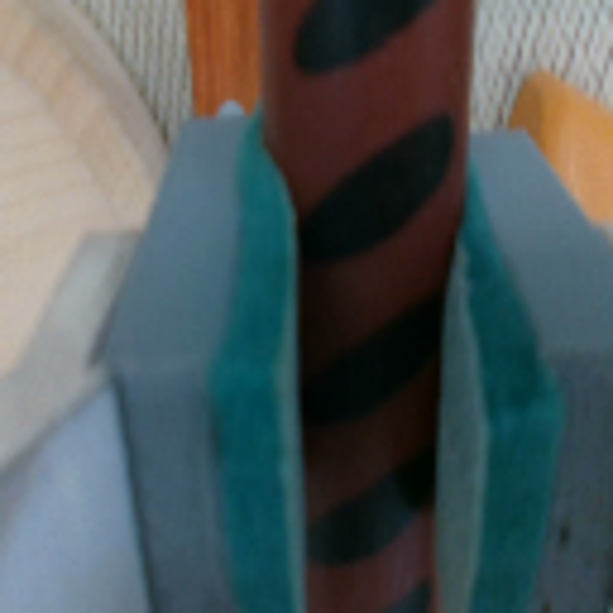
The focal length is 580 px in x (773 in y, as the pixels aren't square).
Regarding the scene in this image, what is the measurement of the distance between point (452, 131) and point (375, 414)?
0.03 metres

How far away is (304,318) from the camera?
69mm

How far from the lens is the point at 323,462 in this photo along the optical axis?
7.3 centimetres

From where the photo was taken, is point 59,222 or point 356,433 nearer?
point 356,433

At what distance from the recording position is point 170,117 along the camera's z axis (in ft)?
0.42

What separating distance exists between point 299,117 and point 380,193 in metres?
0.01

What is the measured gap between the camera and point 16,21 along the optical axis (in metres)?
0.11

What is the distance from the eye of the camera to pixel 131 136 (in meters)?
0.12

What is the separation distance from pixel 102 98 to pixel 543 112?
8.4 cm

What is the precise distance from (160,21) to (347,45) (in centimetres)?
7.8

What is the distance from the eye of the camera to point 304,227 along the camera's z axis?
2.62 inches

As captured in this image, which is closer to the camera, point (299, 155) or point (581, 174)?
point (299, 155)

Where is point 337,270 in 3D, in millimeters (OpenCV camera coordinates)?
(4, -4, 67)

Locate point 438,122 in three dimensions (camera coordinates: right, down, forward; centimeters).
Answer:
(1.4, -1.6, 6.4)

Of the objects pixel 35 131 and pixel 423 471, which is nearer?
pixel 423 471

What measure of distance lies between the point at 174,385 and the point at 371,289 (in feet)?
0.09

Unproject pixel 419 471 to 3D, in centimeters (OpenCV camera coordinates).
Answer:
(1.5, 1.5, 7.6)

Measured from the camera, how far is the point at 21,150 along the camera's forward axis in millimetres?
118

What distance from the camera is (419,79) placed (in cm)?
6.2

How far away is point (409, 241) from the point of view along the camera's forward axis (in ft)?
0.22
